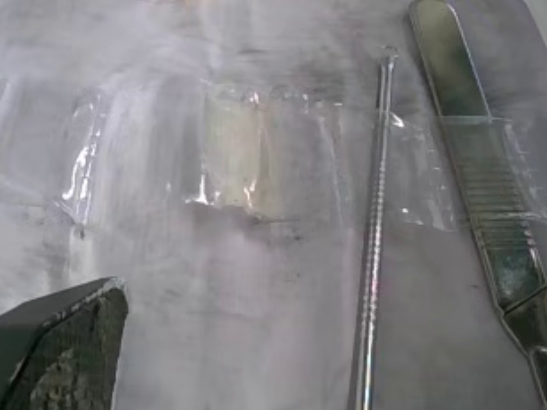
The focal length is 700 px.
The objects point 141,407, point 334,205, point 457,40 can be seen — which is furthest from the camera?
point 457,40

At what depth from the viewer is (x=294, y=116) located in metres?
0.125

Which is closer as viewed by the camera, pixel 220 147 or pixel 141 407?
pixel 141 407

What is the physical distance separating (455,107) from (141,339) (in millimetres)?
69

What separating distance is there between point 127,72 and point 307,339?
6.5 cm

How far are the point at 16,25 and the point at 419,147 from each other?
84mm

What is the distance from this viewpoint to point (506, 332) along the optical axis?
96 millimetres

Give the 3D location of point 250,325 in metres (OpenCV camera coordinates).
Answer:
(-0.003, 0.017, 0.099)

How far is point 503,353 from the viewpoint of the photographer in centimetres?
9.4

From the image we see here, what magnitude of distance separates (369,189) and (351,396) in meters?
0.036

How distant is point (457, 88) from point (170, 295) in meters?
0.066

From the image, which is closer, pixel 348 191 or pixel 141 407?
pixel 141 407

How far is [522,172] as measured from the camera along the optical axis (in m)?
0.116

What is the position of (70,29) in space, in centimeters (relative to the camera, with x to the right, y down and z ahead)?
(-4.1, -3.5, 14.3)

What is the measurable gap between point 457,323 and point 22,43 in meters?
0.098

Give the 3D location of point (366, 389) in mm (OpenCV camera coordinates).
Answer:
(12, 24, 92)

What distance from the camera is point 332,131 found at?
0.122 metres

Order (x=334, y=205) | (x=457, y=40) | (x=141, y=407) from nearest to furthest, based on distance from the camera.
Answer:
(x=141, y=407) < (x=334, y=205) < (x=457, y=40)

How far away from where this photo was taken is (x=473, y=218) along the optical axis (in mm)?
110

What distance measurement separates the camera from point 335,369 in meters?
0.094

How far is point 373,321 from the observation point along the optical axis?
98mm

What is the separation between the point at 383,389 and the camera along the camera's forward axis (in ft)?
0.301

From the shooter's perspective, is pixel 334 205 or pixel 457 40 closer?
pixel 334 205
